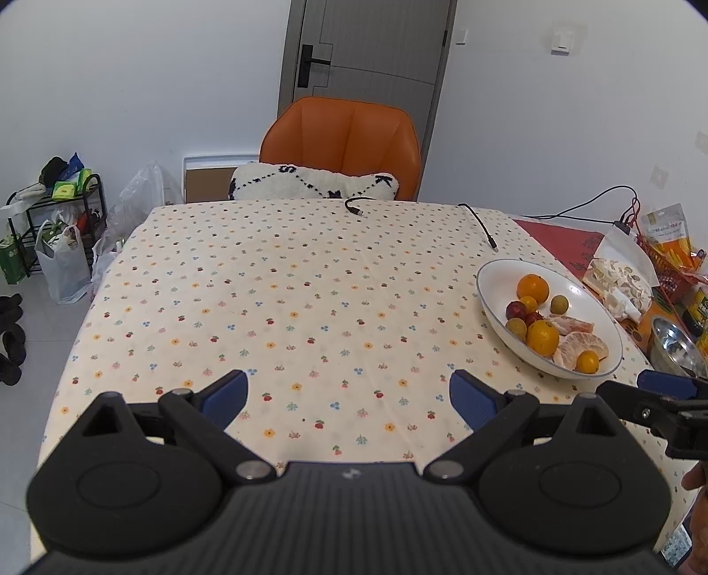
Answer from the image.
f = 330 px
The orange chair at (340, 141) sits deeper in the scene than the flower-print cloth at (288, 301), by 59.5 cm.
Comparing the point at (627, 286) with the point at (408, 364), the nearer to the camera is the point at (408, 364).
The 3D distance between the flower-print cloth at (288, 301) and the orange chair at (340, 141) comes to 76.2 cm.
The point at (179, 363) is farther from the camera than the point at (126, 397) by 4.0 cm.
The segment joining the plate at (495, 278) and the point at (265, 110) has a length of 152.1 cm.
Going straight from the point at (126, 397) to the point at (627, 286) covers 67.7 cm.
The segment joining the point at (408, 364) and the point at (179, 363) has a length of 20.0 cm.
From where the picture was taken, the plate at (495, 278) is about 38.0 cm away.
